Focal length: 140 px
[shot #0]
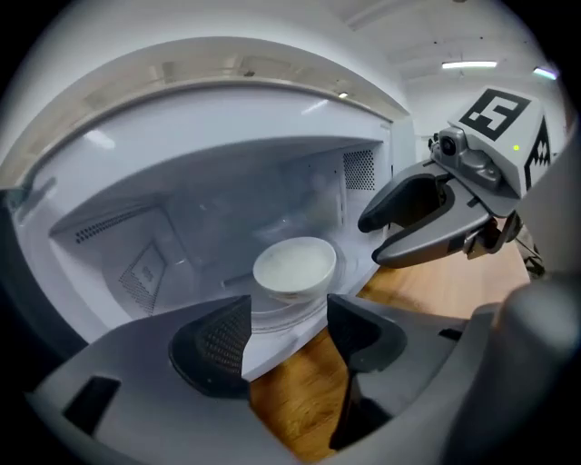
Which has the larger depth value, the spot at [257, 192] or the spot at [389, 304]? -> the spot at [257, 192]
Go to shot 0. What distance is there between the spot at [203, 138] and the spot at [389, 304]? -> 27.7 centimetres
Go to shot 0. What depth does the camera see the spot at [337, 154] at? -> 19.0 centimetres
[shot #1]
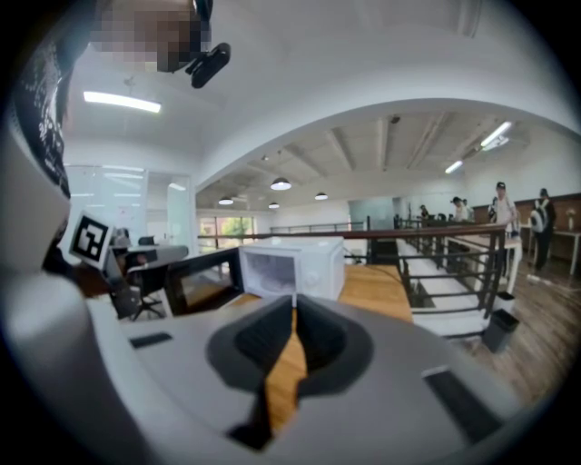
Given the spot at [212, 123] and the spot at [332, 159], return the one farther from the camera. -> the spot at [332, 159]
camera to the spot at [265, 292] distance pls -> 56.6 centimetres
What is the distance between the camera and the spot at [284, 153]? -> 387.3 centimetres
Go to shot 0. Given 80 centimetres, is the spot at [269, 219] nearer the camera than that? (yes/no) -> yes
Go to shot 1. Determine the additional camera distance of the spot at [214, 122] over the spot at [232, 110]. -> 34.4 centimetres
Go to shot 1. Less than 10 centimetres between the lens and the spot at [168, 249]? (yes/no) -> no
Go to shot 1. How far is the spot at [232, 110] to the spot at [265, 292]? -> 299.8 centimetres
